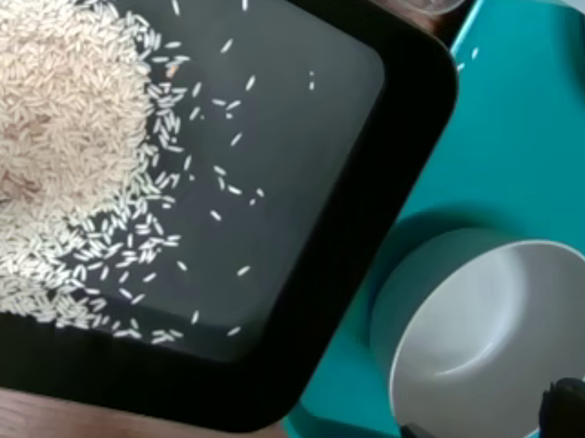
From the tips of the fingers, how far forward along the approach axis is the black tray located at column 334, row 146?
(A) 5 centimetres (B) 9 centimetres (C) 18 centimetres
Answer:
C
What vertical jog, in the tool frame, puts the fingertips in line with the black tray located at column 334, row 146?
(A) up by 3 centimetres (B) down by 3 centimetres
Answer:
B
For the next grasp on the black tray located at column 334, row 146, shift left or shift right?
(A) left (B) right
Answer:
B
